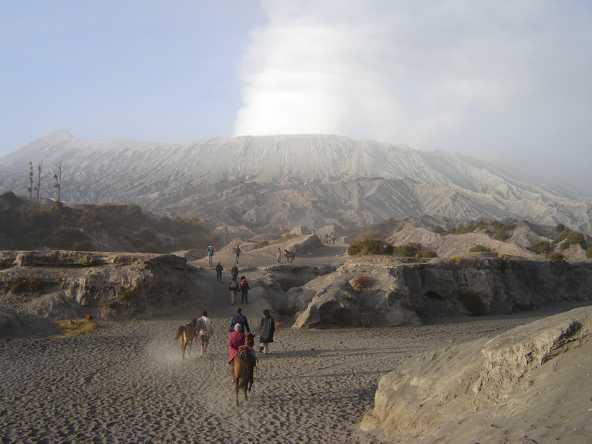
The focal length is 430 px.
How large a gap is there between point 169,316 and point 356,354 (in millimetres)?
9534

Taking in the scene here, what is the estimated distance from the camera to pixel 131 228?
51781mm

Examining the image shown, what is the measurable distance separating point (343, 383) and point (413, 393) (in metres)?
3.54

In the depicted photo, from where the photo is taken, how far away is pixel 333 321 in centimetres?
1856

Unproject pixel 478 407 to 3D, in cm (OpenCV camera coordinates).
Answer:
(247, 251, 586)

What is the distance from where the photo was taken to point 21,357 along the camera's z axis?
40.7 feet

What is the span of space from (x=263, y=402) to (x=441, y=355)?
3704 mm

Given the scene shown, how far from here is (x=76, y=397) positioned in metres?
9.17

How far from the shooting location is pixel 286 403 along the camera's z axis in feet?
29.0

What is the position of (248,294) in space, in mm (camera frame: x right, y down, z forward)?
(-2503, 3785, 22688)

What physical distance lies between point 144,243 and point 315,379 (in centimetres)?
4199

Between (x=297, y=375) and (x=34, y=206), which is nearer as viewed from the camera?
(x=297, y=375)

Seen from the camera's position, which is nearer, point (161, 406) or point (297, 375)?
point (161, 406)

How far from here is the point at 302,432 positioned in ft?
24.3

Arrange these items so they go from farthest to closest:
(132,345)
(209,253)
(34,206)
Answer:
(34,206) → (209,253) → (132,345)

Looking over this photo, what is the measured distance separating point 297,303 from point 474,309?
33.7ft

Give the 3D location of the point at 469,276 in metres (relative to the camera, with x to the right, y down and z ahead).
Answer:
(9.95, 3.11, 24.86)

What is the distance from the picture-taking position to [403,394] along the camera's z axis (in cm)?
723

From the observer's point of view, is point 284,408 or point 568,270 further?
point 568,270

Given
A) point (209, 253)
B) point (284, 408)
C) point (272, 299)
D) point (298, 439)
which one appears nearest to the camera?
point (298, 439)

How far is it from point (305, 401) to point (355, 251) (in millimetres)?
20926

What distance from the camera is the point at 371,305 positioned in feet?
65.9

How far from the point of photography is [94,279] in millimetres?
18859
